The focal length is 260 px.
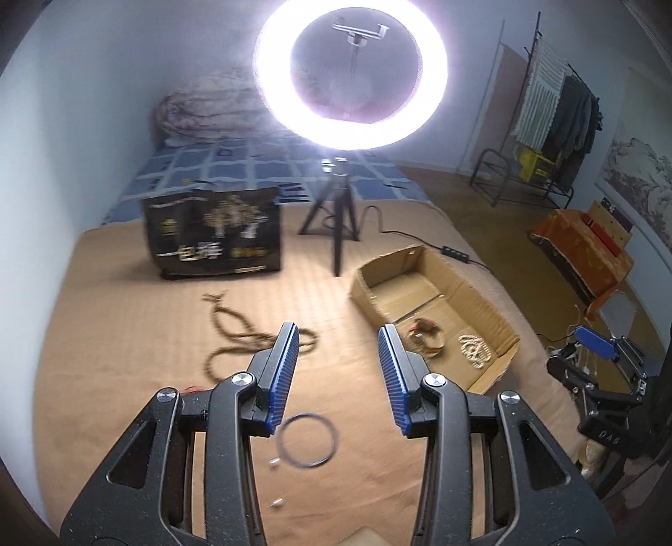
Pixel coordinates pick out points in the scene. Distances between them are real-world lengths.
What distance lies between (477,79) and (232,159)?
1898 mm

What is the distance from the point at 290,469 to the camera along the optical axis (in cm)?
22.5

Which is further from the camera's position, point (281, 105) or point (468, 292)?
point (468, 292)

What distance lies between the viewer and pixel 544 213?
1.867 meters

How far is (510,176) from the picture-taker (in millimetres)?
1566

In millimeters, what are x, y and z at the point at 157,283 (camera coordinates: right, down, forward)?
(-317, 33, 376)

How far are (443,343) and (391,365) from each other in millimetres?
316

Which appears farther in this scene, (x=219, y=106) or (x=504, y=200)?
(x=504, y=200)

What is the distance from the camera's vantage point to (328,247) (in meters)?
0.518

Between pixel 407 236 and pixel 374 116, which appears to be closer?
pixel 374 116

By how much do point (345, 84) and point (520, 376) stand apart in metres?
0.551

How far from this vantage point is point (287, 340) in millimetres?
102

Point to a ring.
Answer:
[307, 439]

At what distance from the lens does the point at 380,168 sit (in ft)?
3.019

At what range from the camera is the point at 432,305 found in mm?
433

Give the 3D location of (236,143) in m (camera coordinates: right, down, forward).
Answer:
(-0.412, -0.494, 0.917)

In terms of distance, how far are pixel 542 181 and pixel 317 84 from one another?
2390 mm

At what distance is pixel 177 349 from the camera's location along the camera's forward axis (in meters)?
0.305
